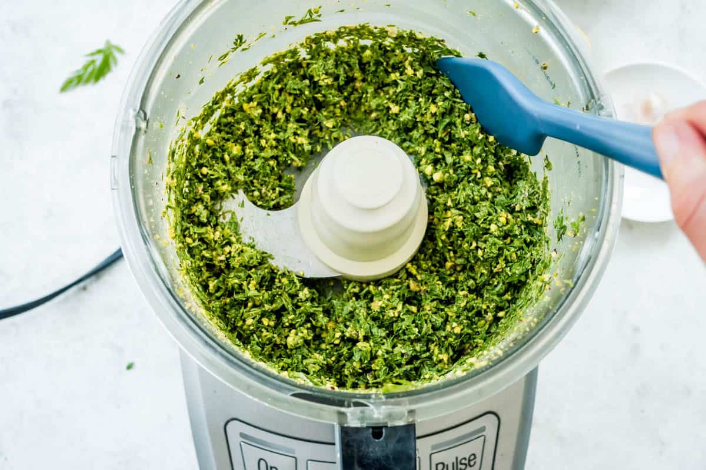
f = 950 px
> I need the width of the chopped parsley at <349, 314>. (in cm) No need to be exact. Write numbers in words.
Eighteen centimetres
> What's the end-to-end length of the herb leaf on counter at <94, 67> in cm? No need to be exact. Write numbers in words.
Four centimetres
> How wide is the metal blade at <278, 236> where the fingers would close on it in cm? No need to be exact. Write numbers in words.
Three centimetres
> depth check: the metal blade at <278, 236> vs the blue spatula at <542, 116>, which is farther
The metal blade
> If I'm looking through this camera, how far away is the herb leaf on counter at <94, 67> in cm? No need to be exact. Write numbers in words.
Fifty-three centimetres
